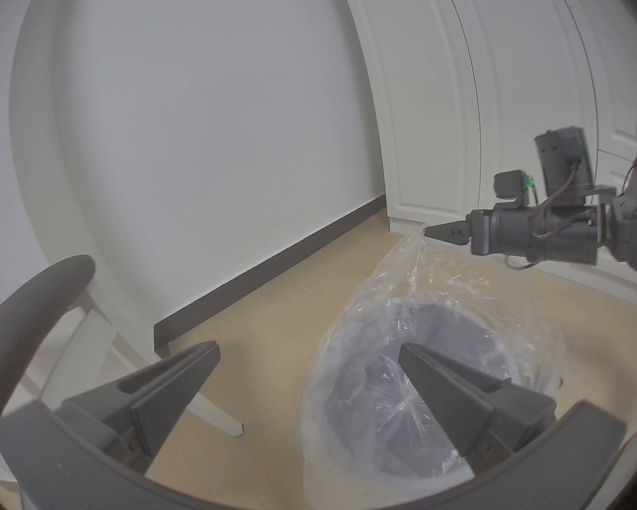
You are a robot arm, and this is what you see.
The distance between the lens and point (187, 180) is 509 mm.
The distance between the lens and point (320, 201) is 891 mm.
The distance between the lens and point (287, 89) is 624 mm.
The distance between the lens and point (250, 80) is 525 mm.
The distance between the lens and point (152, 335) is 475 mm.
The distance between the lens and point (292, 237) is 841 mm.
